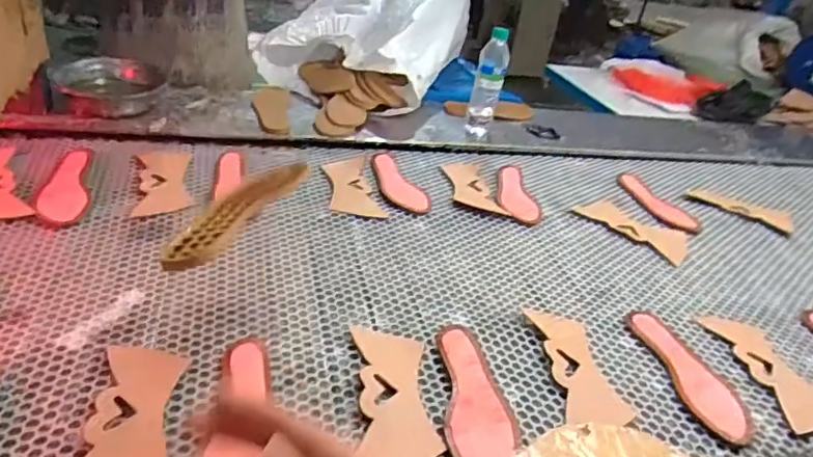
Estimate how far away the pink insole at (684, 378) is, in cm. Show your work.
Endpoints: (627, 316), (750, 440)
True size ≈ 22.6 cm
Apparent size = √((750 - 627)² + (440 - 316)²) = 175 px
Focal length ≈ 580 px
Distance from the camera = focal length · true size / apparent size = 580 · 22.6 / 175 = 74.9 cm
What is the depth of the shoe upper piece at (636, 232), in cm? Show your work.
Endpoints: (577, 206), (683, 261)
True size ≈ 21.9 cm
Apparent size = √((683 - 577)² + (261 - 206)²) = 119 px
Distance from the camera = focal length · true size / apparent size = 580 · 21.9 / 119 = 106.7 cm
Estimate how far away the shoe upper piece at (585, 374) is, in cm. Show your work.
Endpoints: (536, 310), (605, 423)
True size ≈ 16.7 cm
Apparent size = √((605 - 536)² + (423 - 310)²) = 132 px
Distance from the camera = focal length · true size / apparent size = 580 · 16.7 / 132 = 73.4 cm
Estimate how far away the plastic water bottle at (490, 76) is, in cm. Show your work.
Endpoints: (503, 26), (476, 138)
True size ≈ 24.8 cm
Apparent size = √((503 - 476)² + (138 - 26)²) = 115 px
Distance from the camera = focal length · true size / apparent size = 580 · 24.8 / 115 = 125.1 cm
